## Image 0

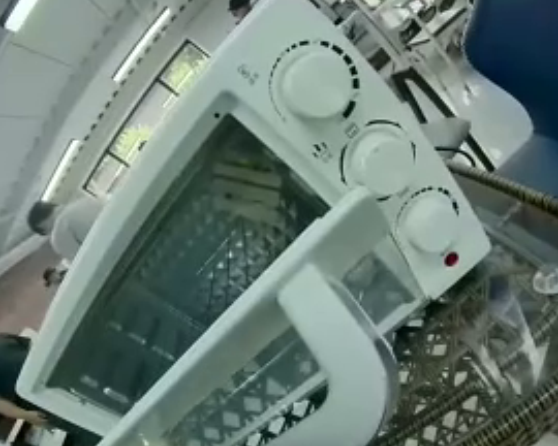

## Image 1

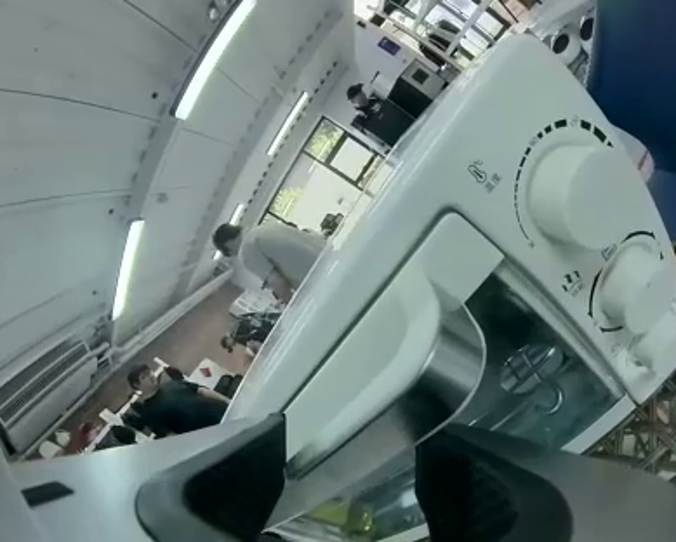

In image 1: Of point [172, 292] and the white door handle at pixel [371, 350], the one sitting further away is point [172, 292].
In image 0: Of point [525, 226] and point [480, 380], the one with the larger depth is point [525, 226].
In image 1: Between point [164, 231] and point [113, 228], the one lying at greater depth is point [164, 231].
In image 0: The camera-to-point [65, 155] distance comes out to 397cm.
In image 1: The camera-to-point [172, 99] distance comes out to 206cm.
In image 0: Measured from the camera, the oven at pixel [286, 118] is 19cm away.
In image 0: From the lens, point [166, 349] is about 42cm away.
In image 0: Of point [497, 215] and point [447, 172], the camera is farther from point [497, 215].
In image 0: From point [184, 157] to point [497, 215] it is 31cm.
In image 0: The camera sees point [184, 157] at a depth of 20cm.
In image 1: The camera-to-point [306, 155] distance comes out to 442cm.
